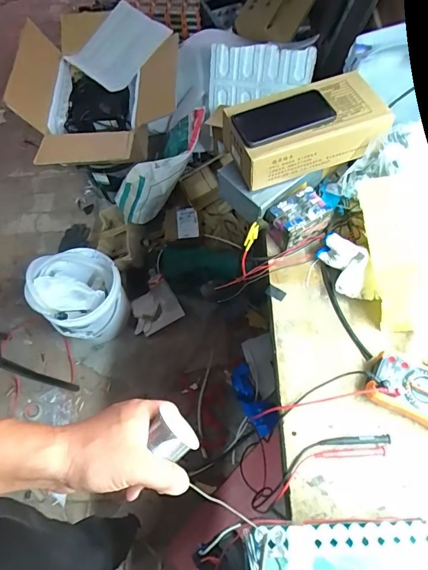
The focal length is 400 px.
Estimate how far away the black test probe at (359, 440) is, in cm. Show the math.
Edge pixels: (318, 443), (390, 439)
True size ≈ 10.4 cm
Size in pixels = √((390 - 318)² + (443 - 439)²) = 72 px
Distance from the camera = focal length · true size / size in pixels = 400 · 10.4 / 72 = 57.8 cm
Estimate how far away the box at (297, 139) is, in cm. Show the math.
Edge pixels: (229, 153), (385, 104)
True size ≈ 28.5 cm
Size in pixels = √((385 - 229)² + (153 - 104)²) = 164 px
Distance from the camera = focal length · true size / size in pixels = 400 · 28.5 / 164 = 69.5 cm
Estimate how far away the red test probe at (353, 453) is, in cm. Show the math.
Edge pixels: (313, 454), (385, 451)
True size ≈ 10.2 cm
Size in pixels = √((385 - 313)² + (454 - 451)²) = 72 px
Distance from the camera = focal length · true size / size in pixels = 400 · 10.2 / 72 = 56.7 cm
